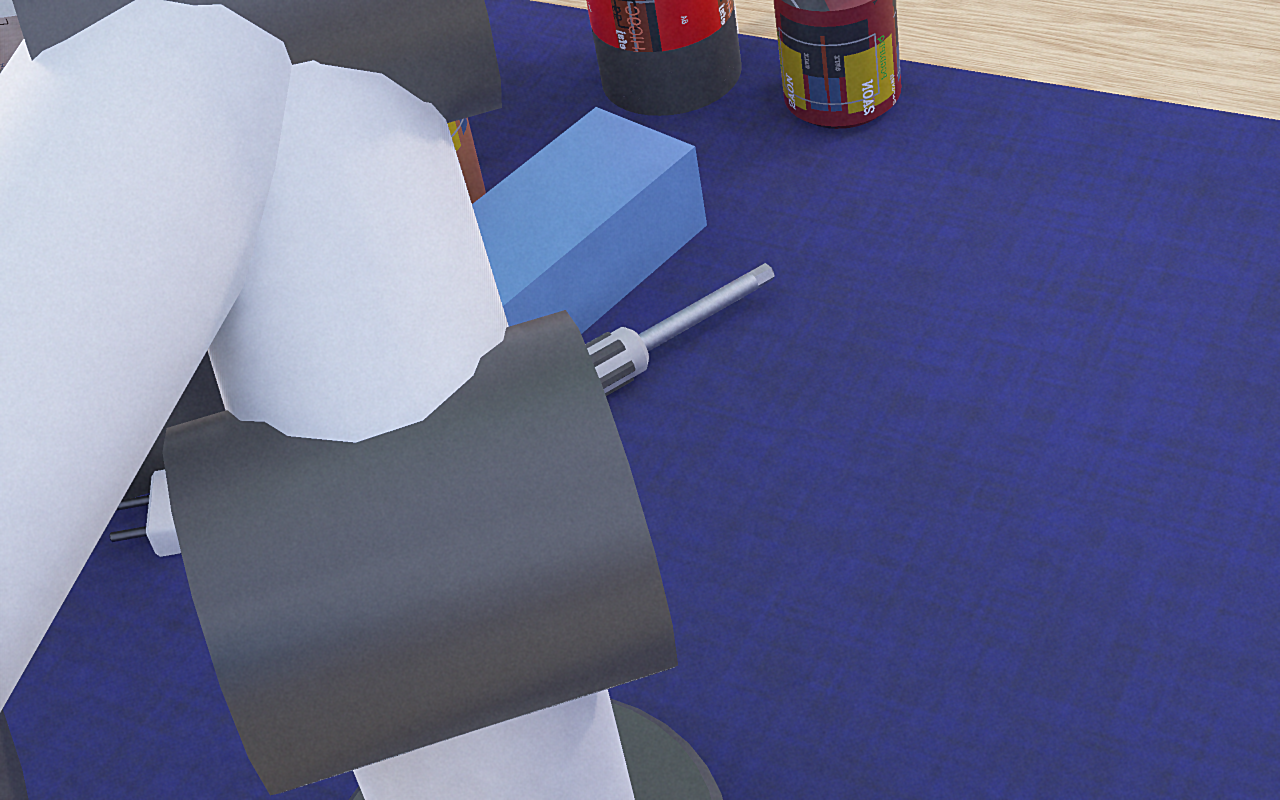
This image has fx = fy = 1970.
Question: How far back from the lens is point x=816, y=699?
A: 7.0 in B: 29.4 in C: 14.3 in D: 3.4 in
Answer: B

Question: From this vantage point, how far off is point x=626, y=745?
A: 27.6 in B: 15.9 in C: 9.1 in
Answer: A

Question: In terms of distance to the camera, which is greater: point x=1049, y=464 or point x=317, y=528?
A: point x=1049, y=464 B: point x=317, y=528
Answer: A

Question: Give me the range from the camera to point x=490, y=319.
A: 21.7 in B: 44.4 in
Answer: A

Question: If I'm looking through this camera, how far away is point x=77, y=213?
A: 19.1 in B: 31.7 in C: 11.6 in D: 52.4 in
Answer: A

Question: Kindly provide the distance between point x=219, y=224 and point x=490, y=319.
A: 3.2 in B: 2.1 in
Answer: A

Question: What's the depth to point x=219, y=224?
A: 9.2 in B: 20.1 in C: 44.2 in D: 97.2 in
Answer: B

